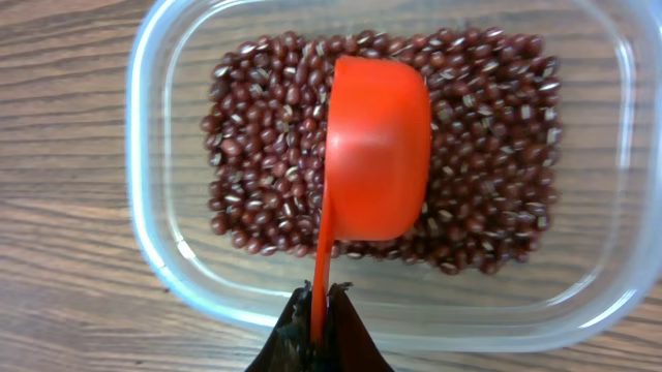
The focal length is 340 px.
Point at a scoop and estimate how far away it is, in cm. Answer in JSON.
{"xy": [378, 130], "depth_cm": 9.0}
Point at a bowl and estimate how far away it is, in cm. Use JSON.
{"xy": [554, 299], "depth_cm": 16.1}
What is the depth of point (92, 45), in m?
0.191
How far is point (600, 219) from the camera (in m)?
0.155
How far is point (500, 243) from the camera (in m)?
0.124
